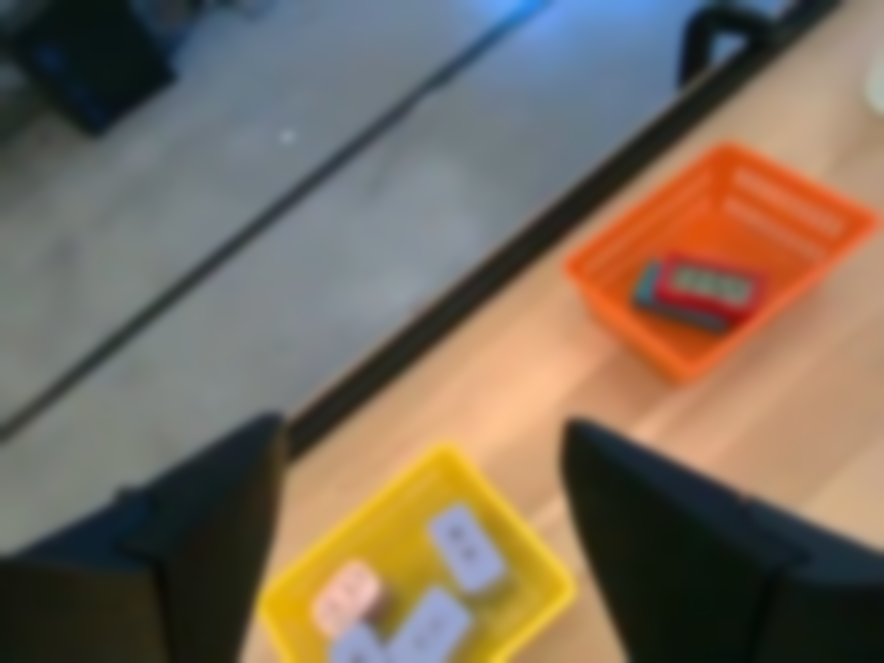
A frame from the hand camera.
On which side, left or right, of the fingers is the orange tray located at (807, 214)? right
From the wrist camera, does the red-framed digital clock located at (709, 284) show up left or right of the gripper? right
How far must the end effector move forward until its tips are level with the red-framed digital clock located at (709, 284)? 0.28 metres
